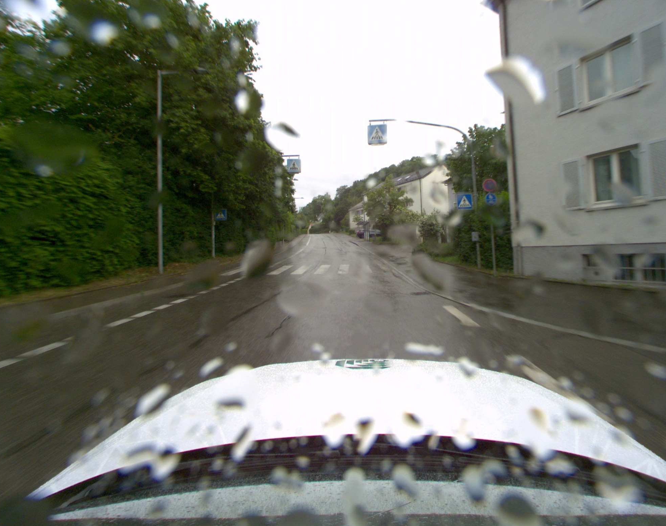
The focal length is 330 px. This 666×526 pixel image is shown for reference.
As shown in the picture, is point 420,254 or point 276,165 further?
point 420,254

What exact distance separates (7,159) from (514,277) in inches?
555

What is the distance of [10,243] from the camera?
8.14 metres

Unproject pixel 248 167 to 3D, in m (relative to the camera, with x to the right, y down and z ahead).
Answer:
(-4.35, -4.94, 17.09)

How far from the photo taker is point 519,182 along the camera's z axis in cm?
997

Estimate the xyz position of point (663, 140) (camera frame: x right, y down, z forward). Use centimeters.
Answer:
(770, -280, 682)

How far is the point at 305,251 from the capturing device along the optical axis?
29.9 m

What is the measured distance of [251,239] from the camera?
24.8 m

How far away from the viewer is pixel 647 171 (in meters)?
7.13

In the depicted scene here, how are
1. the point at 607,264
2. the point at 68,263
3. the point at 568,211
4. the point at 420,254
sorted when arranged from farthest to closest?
the point at 420,254 → the point at 68,263 → the point at 568,211 → the point at 607,264

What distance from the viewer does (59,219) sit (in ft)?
30.2

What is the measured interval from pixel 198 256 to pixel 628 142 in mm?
17484

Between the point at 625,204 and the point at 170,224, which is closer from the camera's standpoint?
the point at 625,204

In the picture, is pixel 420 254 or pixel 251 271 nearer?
pixel 251 271

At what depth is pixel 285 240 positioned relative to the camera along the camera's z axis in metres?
43.4

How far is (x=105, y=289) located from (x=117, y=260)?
138 centimetres

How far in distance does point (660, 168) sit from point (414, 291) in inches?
254

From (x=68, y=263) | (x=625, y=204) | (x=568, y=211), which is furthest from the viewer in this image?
(x=68, y=263)

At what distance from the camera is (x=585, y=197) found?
27.4 ft

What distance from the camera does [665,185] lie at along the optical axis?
6.87 m

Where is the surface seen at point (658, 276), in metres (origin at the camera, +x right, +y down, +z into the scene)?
(7.75, 0.33, 7.26)

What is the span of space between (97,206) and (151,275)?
3263mm

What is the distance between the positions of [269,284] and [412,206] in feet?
161
